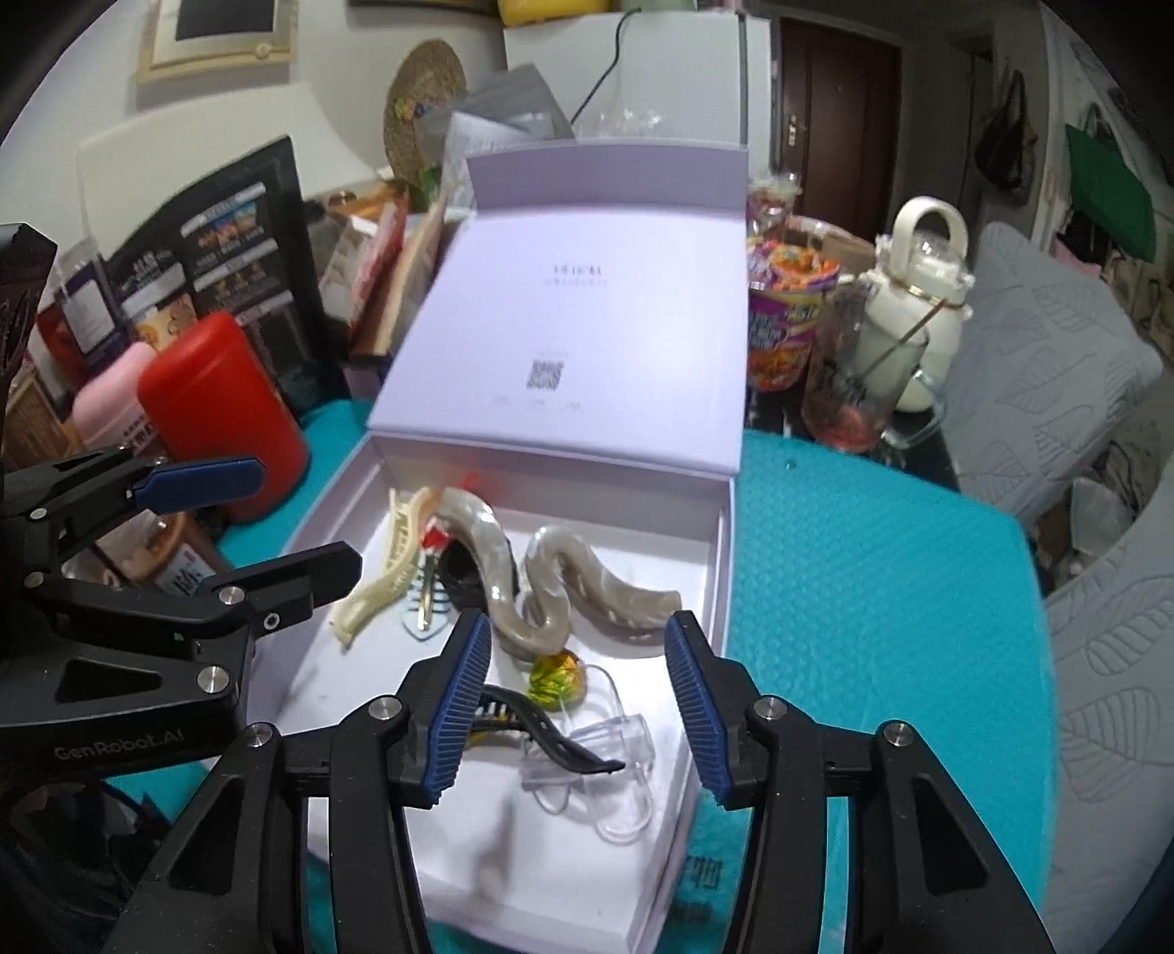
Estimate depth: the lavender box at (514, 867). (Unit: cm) Approx. 15.1 cm.
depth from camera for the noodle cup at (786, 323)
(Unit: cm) Approx. 30.4 cm.
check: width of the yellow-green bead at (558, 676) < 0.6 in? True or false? False.
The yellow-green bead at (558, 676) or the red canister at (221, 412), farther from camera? The red canister.
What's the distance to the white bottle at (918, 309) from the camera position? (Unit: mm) Approx. 253 mm.
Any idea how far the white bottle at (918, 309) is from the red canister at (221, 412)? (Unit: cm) Approx. 52.1 cm.
